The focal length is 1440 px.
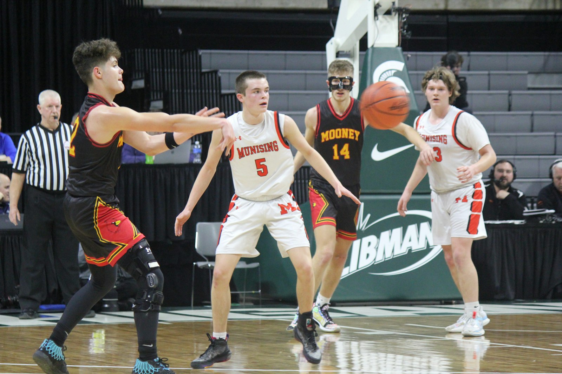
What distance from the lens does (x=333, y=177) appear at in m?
9.11

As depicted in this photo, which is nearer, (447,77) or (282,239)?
(282,239)

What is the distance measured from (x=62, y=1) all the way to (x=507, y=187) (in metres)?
8.11

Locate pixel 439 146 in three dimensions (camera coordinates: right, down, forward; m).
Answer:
(1.28, -0.33, 11.65)

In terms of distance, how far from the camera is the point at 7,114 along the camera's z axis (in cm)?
2233

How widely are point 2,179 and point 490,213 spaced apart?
5999 mm

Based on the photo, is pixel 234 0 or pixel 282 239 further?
pixel 234 0

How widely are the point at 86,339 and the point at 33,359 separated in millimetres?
2690

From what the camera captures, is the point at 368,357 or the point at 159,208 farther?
the point at 159,208

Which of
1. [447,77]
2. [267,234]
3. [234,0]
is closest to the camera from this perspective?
[447,77]

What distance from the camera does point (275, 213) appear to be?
9133 millimetres

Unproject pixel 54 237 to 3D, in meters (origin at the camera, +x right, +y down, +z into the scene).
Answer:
(-2.19, 0.49, 14.00)

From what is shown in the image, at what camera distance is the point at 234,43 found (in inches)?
1147

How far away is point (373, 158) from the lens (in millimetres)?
15461

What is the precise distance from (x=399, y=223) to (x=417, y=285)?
0.71 m

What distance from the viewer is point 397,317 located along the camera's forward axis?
44.6 feet

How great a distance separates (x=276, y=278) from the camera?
16172mm

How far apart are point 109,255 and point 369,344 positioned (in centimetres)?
287

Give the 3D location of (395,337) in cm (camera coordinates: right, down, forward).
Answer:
(85, 112, 1066)

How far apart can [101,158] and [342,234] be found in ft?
13.9

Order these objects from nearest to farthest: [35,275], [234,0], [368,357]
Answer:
1. [368,357]
2. [35,275]
3. [234,0]

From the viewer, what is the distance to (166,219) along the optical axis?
1620 centimetres

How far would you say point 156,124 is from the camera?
7.14 m
